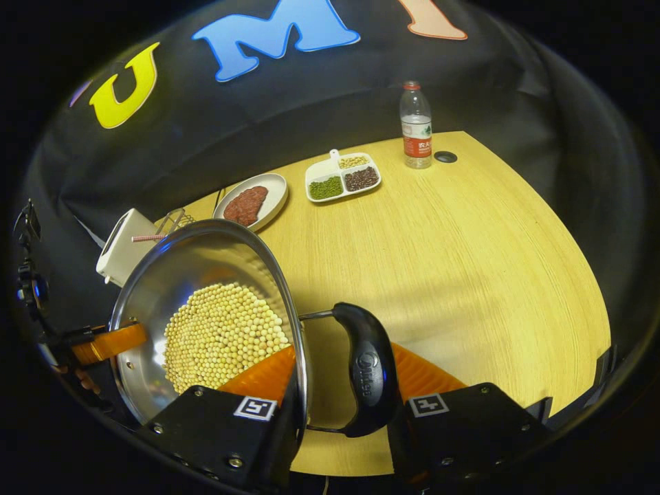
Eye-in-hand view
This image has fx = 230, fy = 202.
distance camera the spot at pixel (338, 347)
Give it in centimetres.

Estimated at 25.6 centimetres.

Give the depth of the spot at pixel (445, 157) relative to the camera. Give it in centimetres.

42.1 centimetres, roughly.

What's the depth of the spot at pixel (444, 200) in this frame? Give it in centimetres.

It's about 34.8 centimetres away.

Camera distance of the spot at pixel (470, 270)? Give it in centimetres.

It's about 25.9 centimetres away.

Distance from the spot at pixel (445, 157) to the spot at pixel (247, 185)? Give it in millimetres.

roughly 507 millimetres

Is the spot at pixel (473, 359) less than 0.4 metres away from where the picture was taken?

yes

